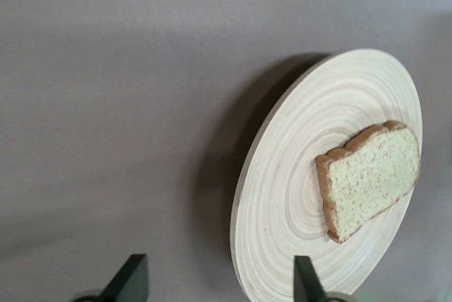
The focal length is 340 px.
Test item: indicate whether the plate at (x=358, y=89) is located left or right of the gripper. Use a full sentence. The side of the gripper that the plate at (x=358, y=89) is on is the right.
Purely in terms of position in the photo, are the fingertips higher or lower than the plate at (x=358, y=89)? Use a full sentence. In the photo, the fingertips appear lower than the plate at (x=358, y=89).
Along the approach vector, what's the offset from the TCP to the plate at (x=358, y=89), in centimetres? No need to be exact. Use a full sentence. Looking down the gripper's axis, the fingertips are behind the plate at (x=358, y=89) by 20 cm.
